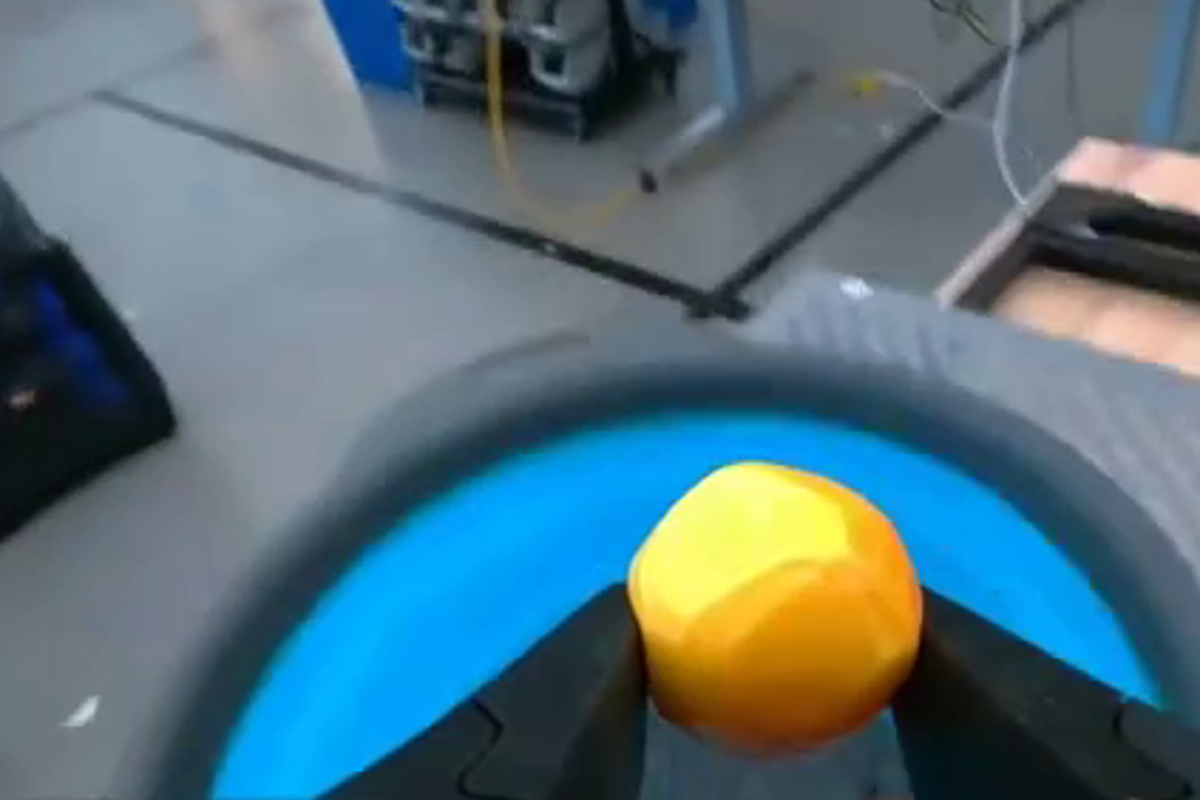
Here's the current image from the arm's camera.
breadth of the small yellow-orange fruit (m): 0.028
